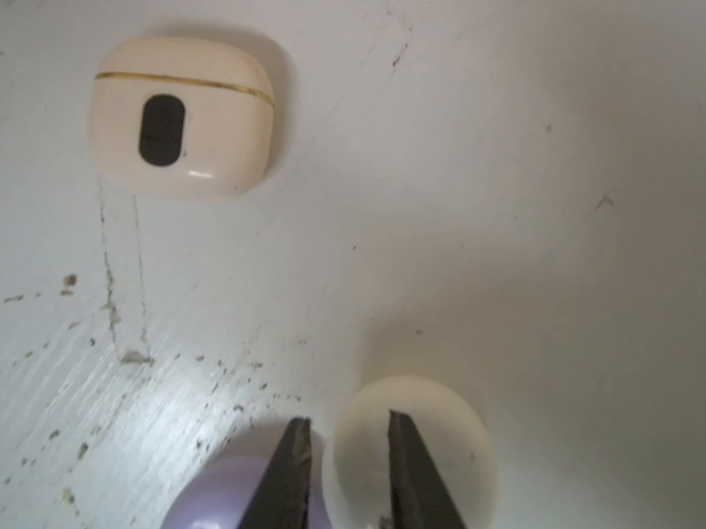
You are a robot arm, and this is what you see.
> Sideways adjustment for the cream case at (181, 116)? [cm] Number only. Use signs: + is right.
-4.8
> Up or down, and how much, to bring the fingers in line with the cream case at (181, 116) in the wrist camera picture? [cm] Number only. Count up as positive.
6.1
> Estimate the distance from the camera to the cream case at (181, 116). [cm] Number only.
11.3
